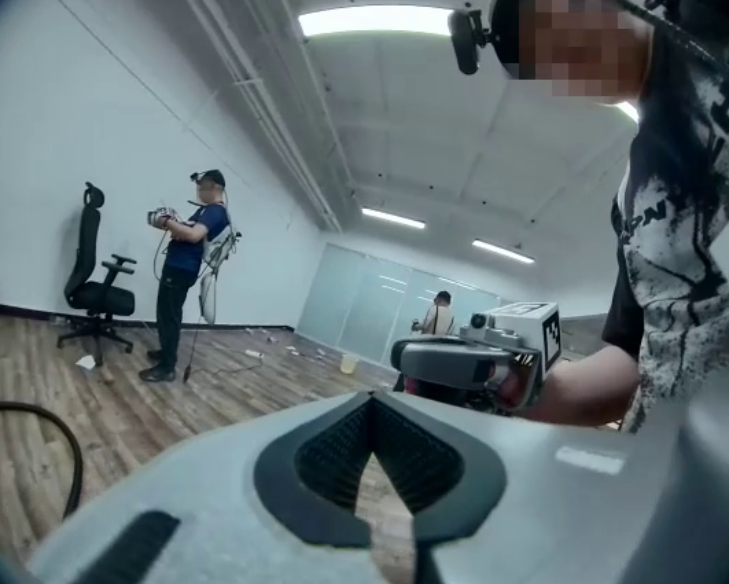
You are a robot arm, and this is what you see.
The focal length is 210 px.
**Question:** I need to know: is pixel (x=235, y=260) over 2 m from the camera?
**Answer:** yes

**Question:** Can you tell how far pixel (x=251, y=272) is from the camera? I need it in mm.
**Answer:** 3302 mm or so.

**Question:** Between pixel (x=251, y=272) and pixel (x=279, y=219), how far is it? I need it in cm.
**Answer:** ~110.4 cm

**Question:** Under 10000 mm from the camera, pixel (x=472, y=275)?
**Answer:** yes

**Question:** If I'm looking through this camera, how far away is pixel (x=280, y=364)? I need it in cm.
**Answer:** The camera is 259.6 cm from pixel (x=280, y=364).

